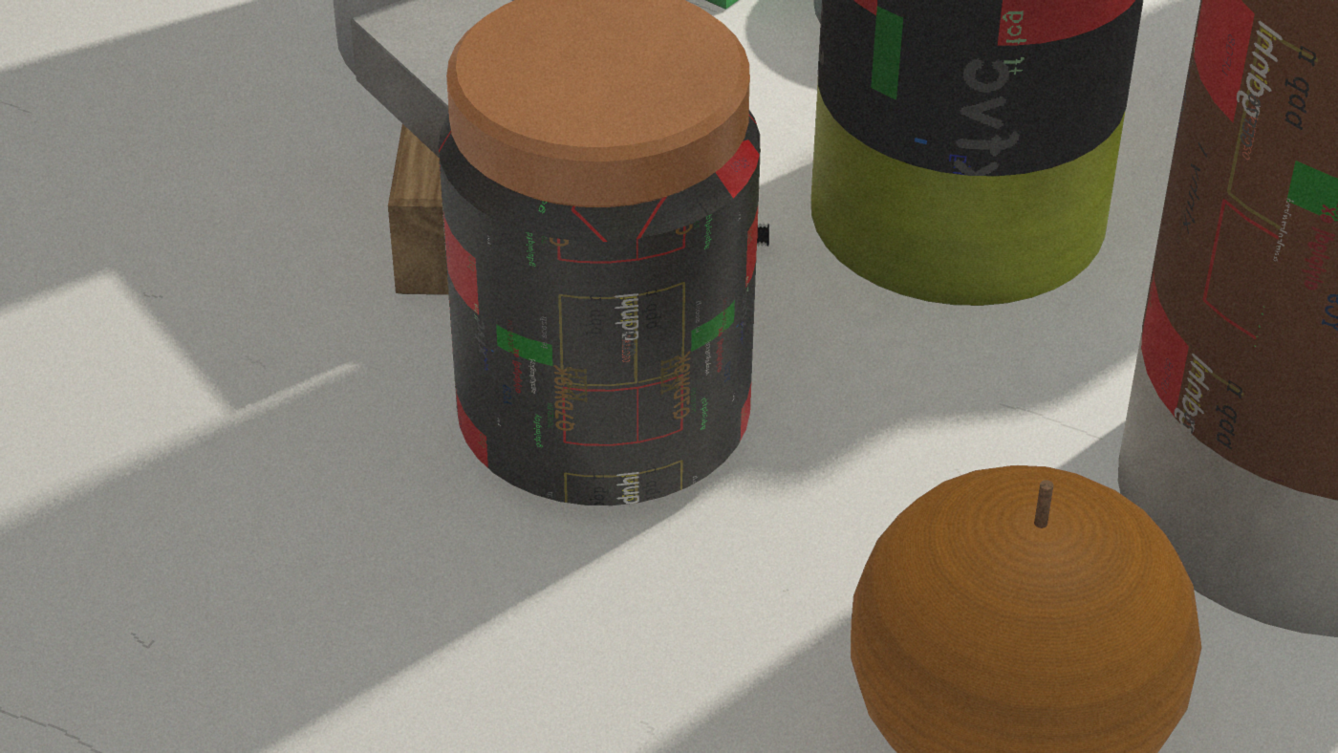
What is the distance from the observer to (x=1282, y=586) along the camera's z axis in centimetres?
51.5

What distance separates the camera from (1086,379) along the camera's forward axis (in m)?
0.581

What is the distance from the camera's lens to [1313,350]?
0.474 metres

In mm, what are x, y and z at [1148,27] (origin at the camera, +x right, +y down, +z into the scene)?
(136, -99, 692)

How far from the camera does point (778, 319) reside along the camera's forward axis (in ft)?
1.959

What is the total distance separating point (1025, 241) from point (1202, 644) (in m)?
0.117

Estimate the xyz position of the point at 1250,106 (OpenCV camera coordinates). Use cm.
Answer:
(10.8, -5.0, 45.5)

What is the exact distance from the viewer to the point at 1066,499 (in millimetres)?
464

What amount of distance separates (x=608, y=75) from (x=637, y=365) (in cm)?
6.1

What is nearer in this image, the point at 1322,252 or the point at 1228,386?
the point at 1322,252

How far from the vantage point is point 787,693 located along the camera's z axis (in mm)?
508

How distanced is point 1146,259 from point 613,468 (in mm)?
164

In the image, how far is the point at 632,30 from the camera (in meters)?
0.511

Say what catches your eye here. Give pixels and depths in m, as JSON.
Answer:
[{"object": "jar", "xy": [600, 245], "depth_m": 0.491}]

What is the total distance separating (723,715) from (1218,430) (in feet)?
0.384

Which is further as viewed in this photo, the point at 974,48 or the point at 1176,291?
the point at 974,48

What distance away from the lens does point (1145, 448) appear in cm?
53.0

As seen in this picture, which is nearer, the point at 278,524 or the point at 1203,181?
the point at 1203,181
